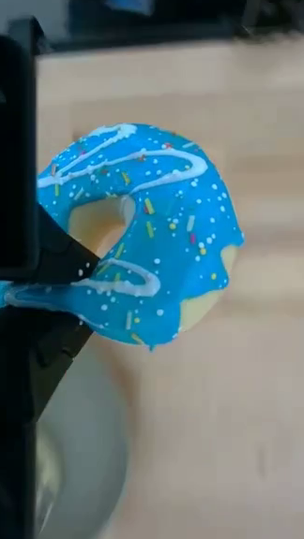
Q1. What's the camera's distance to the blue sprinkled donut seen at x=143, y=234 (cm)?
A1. 8.8

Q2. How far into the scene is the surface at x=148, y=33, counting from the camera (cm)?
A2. 25.2

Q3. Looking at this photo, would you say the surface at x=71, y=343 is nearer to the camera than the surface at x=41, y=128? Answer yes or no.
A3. Yes.

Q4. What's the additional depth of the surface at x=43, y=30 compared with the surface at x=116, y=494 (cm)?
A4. 3.9

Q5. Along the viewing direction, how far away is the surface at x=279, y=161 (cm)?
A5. 23.2

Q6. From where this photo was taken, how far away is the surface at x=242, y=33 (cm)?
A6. 24.2

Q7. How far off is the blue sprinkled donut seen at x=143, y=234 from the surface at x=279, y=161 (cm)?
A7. 19.2

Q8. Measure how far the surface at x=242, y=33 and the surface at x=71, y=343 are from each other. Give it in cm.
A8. 28.8

